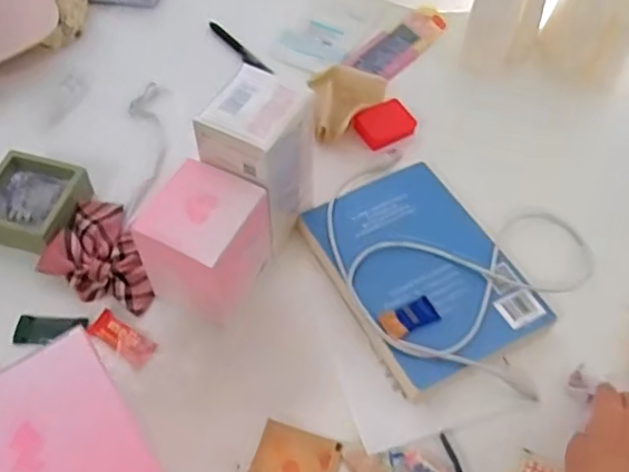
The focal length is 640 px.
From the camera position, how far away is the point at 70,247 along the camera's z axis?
24.25 inches

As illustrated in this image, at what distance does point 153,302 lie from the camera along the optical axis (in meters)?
0.606

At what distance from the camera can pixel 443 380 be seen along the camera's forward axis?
0.552 meters

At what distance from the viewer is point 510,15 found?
73.6 cm

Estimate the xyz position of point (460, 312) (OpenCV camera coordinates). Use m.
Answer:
(0.129, 0.067, 0.578)

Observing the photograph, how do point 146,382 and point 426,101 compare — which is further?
point 426,101

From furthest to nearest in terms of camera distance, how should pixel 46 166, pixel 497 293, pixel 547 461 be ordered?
pixel 46 166
pixel 497 293
pixel 547 461

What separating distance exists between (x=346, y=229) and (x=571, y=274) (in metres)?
0.214

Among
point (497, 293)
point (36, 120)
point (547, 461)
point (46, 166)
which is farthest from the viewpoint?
point (36, 120)

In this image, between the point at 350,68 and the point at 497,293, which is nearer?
the point at 497,293

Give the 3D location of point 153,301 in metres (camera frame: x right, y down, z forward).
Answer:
(-0.154, 0.062, 0.607)

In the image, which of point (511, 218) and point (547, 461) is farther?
point (511, 218)

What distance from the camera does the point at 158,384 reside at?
1.851 feet

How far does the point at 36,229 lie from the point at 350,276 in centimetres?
31.5

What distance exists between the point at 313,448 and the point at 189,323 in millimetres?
159

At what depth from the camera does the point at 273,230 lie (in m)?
0.602

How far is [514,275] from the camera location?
0.604 meters

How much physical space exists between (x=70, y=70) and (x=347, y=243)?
421mm

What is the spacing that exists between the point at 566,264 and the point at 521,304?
0.074 metres

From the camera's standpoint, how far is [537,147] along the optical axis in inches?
28.45

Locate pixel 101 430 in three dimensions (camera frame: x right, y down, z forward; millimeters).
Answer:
(-124, 113, 371)

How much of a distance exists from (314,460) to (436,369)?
12.7 centimetres

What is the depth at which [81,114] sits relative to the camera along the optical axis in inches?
29.30
